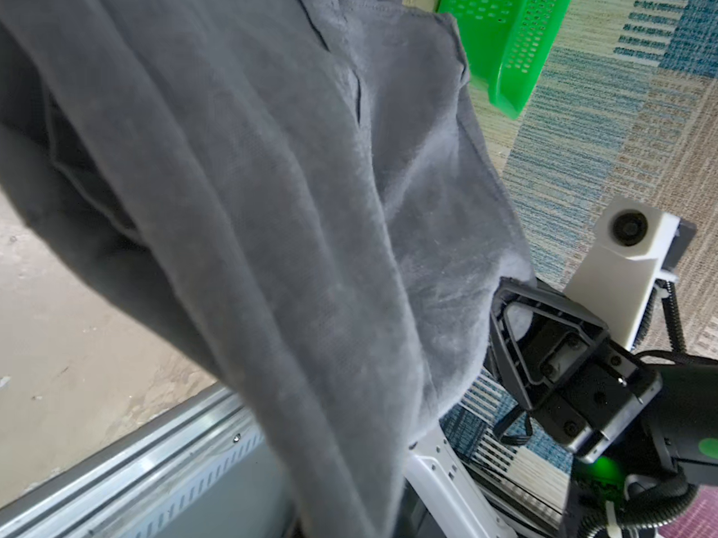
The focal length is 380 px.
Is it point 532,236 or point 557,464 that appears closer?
point 532,236

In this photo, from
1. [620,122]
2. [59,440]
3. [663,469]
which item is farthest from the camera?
[620,122]

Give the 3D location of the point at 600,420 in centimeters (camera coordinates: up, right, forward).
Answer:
(-7.7, 13.3, 21.9)

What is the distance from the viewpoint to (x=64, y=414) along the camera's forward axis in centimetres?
23.0

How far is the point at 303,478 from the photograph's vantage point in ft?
0.246

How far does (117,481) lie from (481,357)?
292 millimetres

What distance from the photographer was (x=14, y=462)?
0.216 meters

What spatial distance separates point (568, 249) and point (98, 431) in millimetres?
644

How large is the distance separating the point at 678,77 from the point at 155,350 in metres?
0.707

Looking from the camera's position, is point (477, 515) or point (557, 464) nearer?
point (477, 515)

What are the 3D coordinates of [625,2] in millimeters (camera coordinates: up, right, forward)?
(362, 388, 523)

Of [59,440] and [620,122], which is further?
[620,122]

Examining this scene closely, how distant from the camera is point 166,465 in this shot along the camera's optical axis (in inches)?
13.49

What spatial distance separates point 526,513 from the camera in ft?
2.377

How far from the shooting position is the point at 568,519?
1.062 ft

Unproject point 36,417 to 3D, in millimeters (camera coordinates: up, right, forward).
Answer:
(-77, -180, 215)

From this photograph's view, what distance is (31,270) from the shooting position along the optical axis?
0.581 ft

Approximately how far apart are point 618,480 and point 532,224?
16.82 inches

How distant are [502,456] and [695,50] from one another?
0.678m

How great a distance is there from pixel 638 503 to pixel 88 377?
0.369 meters

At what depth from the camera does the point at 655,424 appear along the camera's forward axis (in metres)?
0.258

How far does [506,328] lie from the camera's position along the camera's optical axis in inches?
8.49

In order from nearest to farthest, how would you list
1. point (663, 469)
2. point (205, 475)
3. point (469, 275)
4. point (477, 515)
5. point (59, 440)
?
point (469, 275) → point (59, 440) → point (663, 469) → point (205, 475) → point (477, 515)
